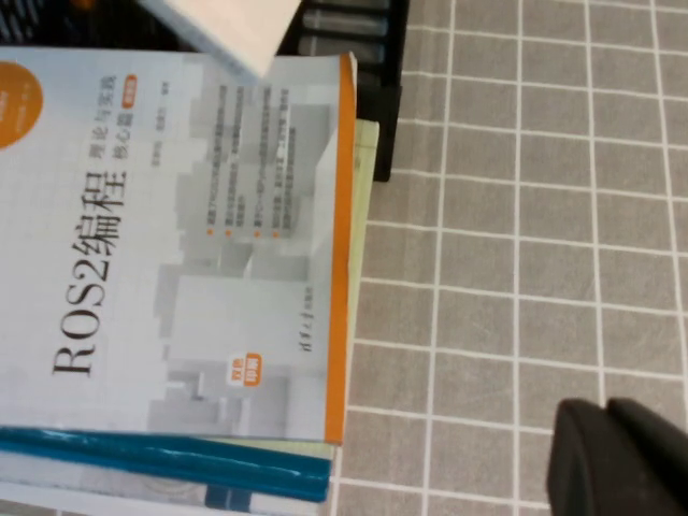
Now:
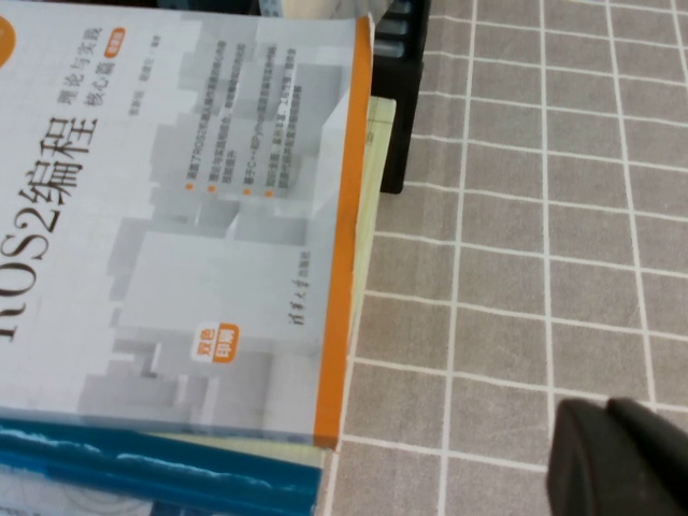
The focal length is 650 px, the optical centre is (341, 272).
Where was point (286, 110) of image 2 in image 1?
[284, 152]
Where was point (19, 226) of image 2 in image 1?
[78, 276]
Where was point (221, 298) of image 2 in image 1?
[245, 331]
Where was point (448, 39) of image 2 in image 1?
[430, 10]
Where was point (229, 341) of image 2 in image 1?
[255, 368]
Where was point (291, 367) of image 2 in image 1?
[304, 387]
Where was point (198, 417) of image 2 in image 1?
[237, 430]
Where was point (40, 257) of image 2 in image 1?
[99, 304]
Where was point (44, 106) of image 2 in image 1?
[79, 162]
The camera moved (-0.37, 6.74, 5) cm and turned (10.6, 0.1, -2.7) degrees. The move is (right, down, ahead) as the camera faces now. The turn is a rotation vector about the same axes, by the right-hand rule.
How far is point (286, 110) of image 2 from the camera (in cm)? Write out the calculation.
Same point in image 1: (284, 152)
Lens distortion: small
With the camera's turn undone = (284, 152) rotated by (-10.6, -0.1, 2.7) degrees = (287, 271)
Shift in y = 271 - 110 = 161 px
Pixels from centre = 271 - 272 = -1 px
Depth = (focal length · move down - pixels from centre · move ahead) / shift = (650 · 6.74 - (-1) · 5) / 161 = (4381 - (-5)) / 161 = 4386 / 161 = 27.2 cm
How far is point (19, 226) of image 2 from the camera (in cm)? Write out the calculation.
Same point in image 1: (78, 276)
Lens distortion: small
With the camera's turn undone = (78, 276) rotated by (-10.6, -0.1, 2.7) degrees = (69, 385)
Shift in y = 385 - 226 = 159 px
Pixels from centre = 385 - 272 = 113 px
Depth = (focal length · move down - pixels from centre · move ahead) / shift = (650 · 6.74 - 113 · 5) / 159 = (4381 - 565) / 159 = 3816 / 159 = 24.0 cm
